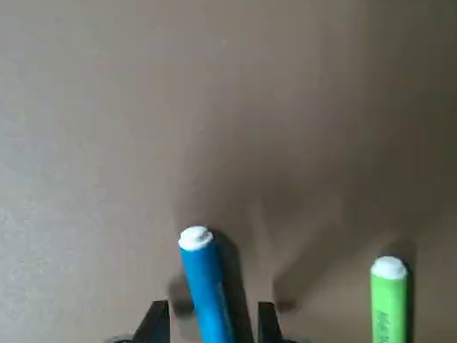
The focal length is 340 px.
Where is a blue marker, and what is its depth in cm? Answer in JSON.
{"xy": [198, 248], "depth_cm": 14.0}
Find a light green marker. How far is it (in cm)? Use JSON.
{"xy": [387, 271], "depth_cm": 15.4}
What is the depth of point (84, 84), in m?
0.130
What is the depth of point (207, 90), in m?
0.134
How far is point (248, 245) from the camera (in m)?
0.154
